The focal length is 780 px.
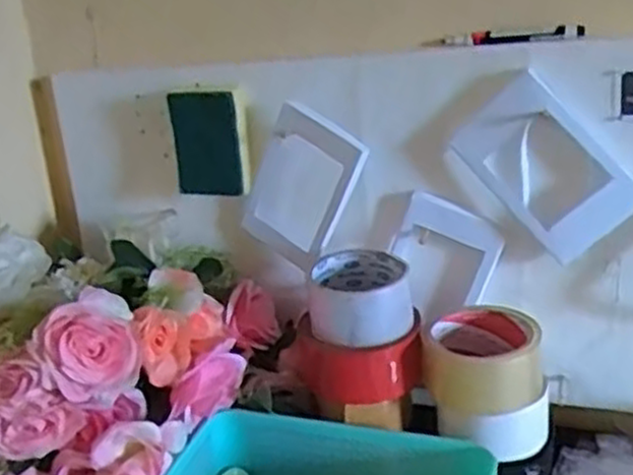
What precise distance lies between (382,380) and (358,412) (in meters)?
0.040

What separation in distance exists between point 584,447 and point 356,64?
1.268 ft

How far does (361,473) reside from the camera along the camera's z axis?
0.688 meters

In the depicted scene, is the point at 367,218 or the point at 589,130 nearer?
the point at 589,130

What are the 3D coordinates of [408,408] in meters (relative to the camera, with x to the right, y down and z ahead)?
(0.082, 0.153, 0.704)

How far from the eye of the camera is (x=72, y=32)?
836mm

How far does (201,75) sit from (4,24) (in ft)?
0.831

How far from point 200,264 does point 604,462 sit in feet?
1.287

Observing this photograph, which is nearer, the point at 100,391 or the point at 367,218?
the point at 100,391

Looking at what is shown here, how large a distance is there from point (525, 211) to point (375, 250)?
13.4 centimetres

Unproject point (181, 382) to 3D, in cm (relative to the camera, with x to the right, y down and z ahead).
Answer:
(-11.3, 12.2, 64.5)

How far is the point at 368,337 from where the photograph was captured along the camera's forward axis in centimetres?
63.5

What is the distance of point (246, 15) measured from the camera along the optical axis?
769 millimetres

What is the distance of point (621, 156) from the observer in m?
0.630

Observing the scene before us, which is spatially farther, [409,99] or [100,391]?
[409,99]

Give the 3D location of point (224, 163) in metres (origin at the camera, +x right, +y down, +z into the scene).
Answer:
(-0.087, -0.069, 0.724)

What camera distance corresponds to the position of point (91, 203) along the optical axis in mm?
858

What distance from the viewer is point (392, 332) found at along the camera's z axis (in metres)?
0.640

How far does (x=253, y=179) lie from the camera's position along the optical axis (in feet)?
2.477

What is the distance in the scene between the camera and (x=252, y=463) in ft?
2.312
